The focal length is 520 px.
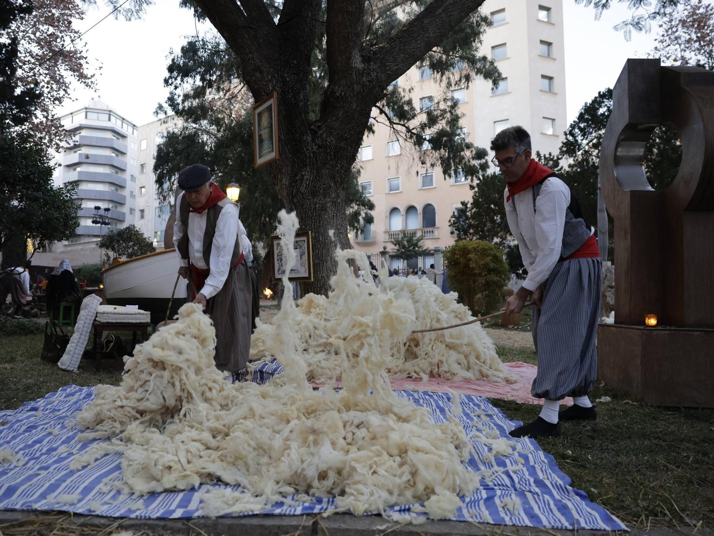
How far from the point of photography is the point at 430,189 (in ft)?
126

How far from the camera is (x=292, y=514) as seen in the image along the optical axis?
2102 mm

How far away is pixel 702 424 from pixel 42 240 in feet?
40.4

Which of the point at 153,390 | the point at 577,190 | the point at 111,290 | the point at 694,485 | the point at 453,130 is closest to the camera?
the point at 694,485

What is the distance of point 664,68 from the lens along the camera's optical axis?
16.5 ft

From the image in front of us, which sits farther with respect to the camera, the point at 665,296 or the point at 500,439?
the point at 665,296

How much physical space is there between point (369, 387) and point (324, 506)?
86 cm

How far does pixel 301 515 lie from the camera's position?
210 cm

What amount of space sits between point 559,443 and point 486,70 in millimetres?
11943

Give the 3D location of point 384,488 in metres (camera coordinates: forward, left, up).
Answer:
(2.24, -0.12, -0.95)

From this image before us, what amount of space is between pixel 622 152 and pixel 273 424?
450cm

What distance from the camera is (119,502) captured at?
220 centimetres

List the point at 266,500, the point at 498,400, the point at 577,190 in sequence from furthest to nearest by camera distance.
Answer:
the point at 577,190 → the point at 498,400 → the point at 266,500

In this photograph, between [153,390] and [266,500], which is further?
[153,390]

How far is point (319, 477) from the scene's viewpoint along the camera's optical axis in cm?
239

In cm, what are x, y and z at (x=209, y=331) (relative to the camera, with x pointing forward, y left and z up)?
(348, 100, -43)

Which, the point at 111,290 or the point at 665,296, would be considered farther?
the point at 111,290

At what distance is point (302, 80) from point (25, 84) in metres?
11.3

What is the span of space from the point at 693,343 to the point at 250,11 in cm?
654

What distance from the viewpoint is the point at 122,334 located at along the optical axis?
9790 millimetres

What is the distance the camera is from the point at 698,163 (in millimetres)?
4520

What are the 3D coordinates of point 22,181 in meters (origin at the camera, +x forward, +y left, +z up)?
(10.56, 6.96, 1.79)

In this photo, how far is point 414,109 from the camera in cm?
1368
